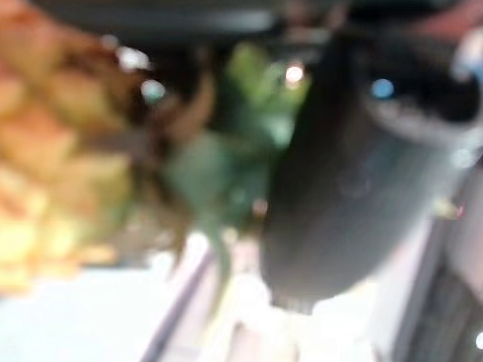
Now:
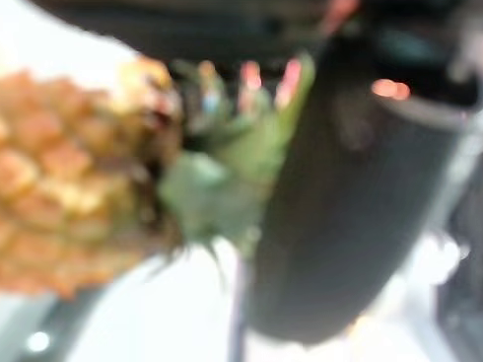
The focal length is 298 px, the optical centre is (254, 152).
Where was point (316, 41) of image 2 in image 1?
on the gripper
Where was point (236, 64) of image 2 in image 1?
on the gripper
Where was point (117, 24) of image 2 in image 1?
on the gripper
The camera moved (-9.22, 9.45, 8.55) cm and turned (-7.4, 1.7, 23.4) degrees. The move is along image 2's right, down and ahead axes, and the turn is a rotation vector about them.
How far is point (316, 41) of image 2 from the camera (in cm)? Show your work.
Match in image 1: it moves with the camera, so can't triangulate
Estimated depth ≈ 6.0 cm
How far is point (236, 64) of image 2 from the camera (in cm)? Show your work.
Match in image 1: it moves with the camera, so can't triangulate
Estimated depth ≈ 7.5 cm
